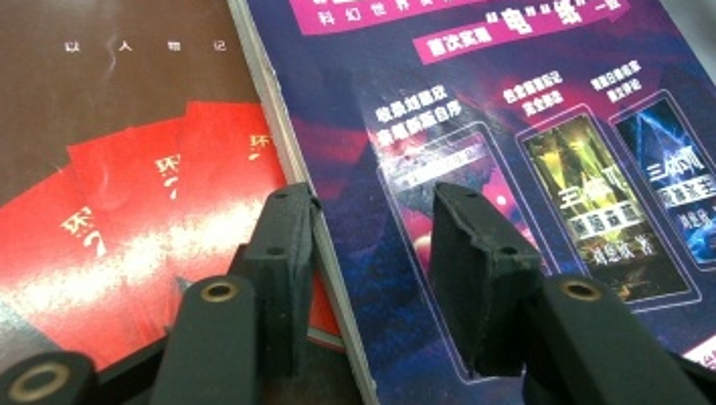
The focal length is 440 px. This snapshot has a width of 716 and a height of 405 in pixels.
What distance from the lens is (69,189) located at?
99 millimetres

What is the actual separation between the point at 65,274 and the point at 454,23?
0.455 feet

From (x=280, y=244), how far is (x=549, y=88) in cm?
12.8

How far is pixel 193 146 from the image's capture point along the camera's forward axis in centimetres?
11.2

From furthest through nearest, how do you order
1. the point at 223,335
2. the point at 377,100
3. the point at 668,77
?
the point at 668,77 → the point at 377,100 → the point at 223,335

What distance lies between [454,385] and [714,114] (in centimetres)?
17.1

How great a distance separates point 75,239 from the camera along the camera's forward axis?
0.313 ft

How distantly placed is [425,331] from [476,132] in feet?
0.212

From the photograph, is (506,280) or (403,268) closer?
(506,280)

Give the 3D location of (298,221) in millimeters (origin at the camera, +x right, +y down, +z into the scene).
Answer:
(-11, 4, 81)

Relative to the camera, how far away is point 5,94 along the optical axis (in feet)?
0.333

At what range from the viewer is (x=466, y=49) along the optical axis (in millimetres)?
150

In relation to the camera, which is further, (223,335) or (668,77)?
(668,77)

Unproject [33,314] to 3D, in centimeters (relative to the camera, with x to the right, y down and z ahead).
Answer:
(-6.7, 2.3, 8.8)

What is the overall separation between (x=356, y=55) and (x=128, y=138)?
6.6 centimetres

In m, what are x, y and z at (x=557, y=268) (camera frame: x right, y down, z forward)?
(0.053, 0.017, 0.120)

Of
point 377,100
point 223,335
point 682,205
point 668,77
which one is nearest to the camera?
point 223,335

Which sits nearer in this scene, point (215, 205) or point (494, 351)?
point (494, 351)

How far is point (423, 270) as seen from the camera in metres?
0.102

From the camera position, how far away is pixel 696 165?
16.9 centimetres

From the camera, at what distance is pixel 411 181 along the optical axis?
11.3 cm

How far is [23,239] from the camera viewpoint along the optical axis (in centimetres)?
9.2
